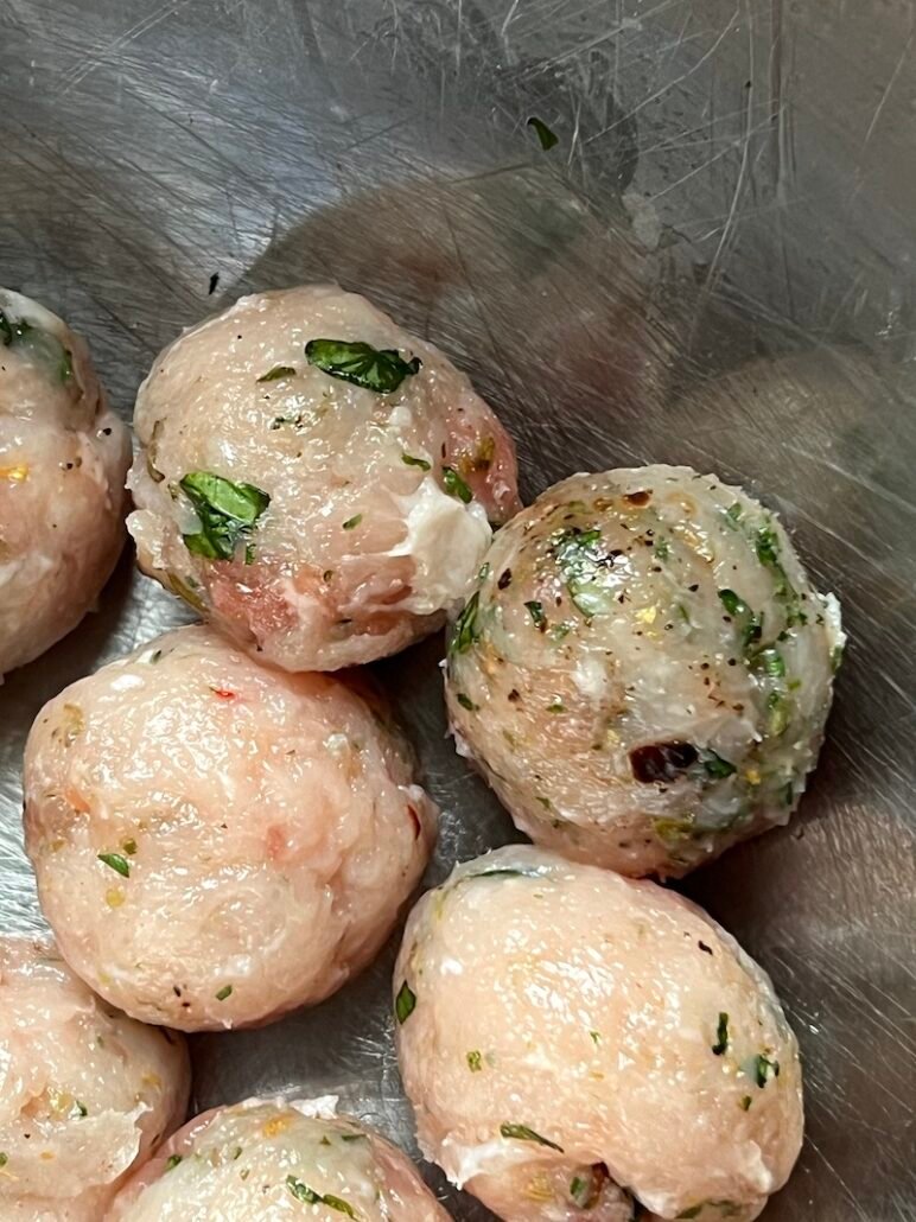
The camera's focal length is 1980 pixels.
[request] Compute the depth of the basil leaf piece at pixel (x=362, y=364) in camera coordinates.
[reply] 19.7 cm or so.
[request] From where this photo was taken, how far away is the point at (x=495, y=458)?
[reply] Estimated at 20.6 cm.
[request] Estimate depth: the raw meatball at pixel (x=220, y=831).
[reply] It's about 19.3 cm away.
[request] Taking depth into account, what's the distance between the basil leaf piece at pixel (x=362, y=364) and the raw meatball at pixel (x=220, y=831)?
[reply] Just about 4.8 cm.
